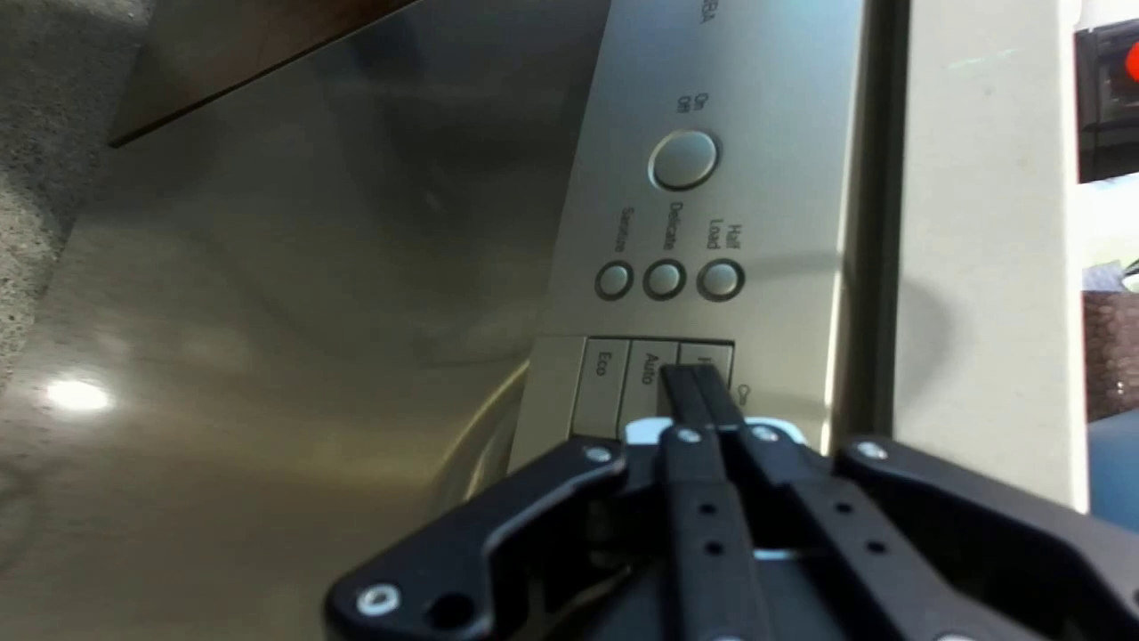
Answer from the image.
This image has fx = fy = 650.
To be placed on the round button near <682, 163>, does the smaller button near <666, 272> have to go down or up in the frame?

up

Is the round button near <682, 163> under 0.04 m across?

yes

